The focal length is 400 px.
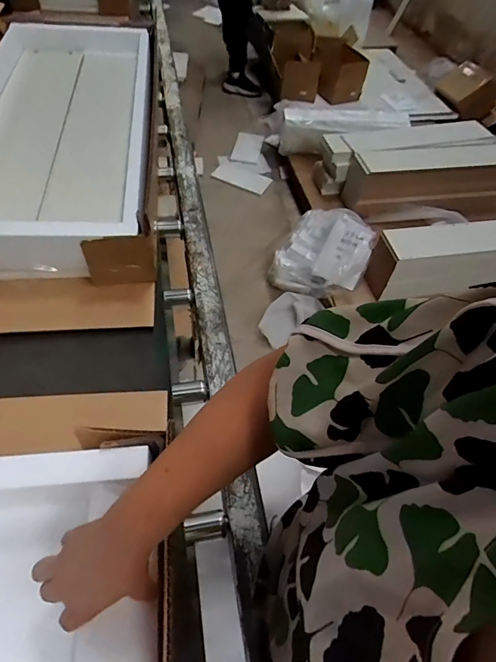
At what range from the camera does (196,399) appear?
0.637m

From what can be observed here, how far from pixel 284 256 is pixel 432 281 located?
623 millimetres

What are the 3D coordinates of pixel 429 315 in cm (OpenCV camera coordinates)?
(11.6, -1.0, 25.6)

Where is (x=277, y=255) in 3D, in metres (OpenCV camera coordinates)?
(0.131, -0.341, 1.811)

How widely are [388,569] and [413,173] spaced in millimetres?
2005

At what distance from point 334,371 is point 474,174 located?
81.35 inches

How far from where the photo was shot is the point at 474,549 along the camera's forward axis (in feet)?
0.625

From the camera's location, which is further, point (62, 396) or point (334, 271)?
point (334, 271)

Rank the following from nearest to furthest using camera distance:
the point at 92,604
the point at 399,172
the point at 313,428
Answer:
1. the point at 313,428
2. the point at 92,604
3. the point at 399,172

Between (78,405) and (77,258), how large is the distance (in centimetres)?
25.9

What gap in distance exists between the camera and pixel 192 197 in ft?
2.990

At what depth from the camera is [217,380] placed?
0.645 m

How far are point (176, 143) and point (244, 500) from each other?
913mm

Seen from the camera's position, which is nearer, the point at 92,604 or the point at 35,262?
the point at 92,604

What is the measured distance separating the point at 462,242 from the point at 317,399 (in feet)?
5.059

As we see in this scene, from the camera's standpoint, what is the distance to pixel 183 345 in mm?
1179

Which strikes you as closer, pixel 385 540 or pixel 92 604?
pixel 385 540

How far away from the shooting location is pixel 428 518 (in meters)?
0.213

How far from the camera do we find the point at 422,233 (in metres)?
1.578

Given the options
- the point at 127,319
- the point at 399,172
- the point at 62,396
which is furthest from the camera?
the point at 399,172

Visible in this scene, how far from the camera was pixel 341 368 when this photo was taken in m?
0.300

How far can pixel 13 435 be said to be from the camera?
546 mm

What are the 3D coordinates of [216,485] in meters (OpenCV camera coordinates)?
(-0.027, 0.135, 0.351)
